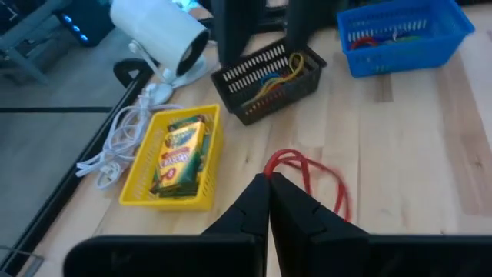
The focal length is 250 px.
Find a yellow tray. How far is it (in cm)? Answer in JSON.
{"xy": [135, 196], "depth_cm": 32.6}
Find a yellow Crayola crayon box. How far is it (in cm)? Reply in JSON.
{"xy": [180, 154], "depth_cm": 34.1}
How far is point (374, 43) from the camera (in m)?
0.41
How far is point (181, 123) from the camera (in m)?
0.38
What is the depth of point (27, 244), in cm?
36.9
